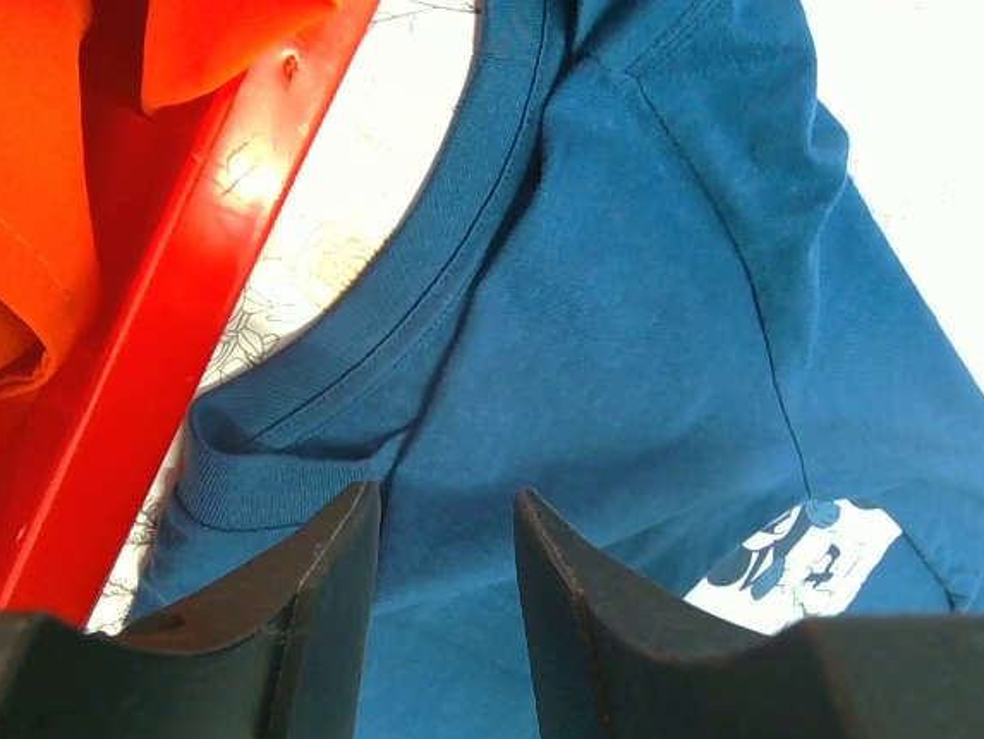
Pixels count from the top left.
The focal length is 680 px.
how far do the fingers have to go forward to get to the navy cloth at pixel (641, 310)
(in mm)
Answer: 86 millimetres more.
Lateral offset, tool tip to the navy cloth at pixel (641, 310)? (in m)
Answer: Roughly 0.064 metres right.
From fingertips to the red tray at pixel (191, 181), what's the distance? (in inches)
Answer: approx 3.3 inches
